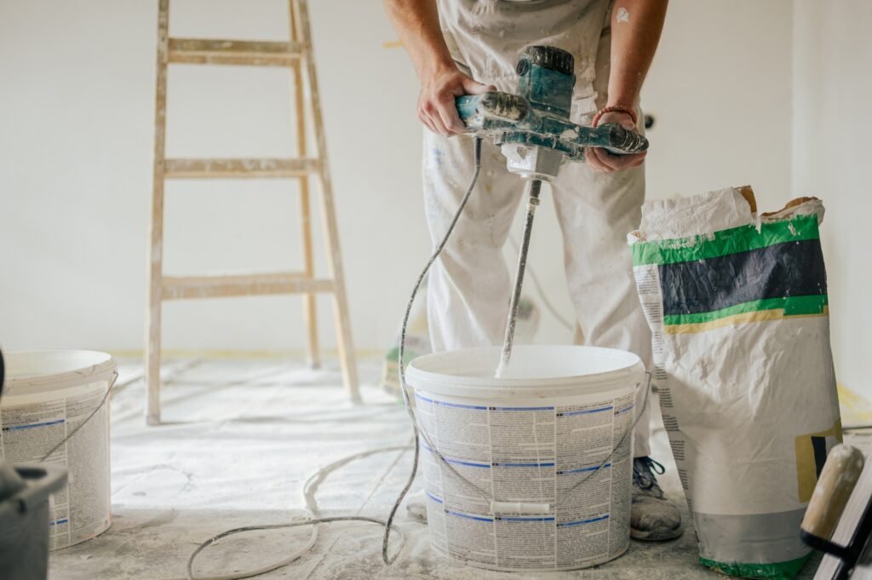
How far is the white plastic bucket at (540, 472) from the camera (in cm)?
99.1
